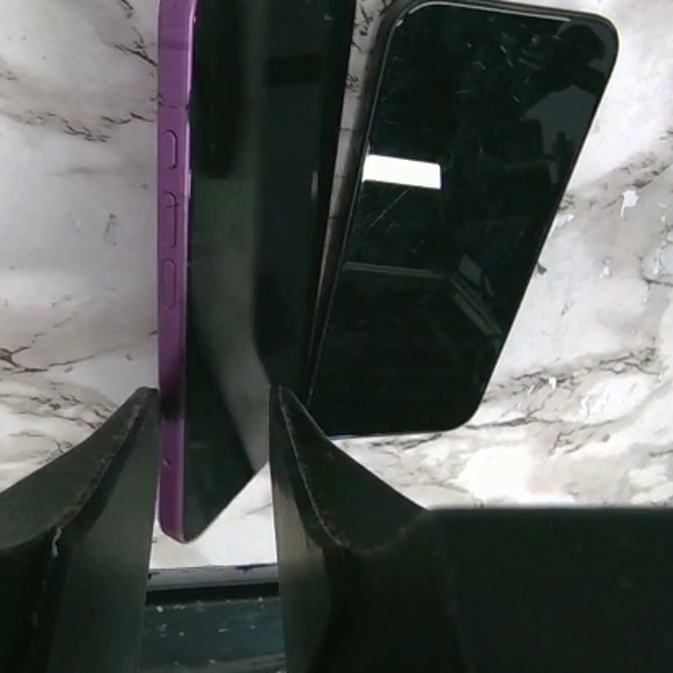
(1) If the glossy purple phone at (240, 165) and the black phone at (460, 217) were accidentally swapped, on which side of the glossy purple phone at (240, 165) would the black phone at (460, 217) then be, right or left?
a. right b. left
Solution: b. left
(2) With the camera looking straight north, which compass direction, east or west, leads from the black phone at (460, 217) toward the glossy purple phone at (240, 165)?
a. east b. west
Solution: b. west
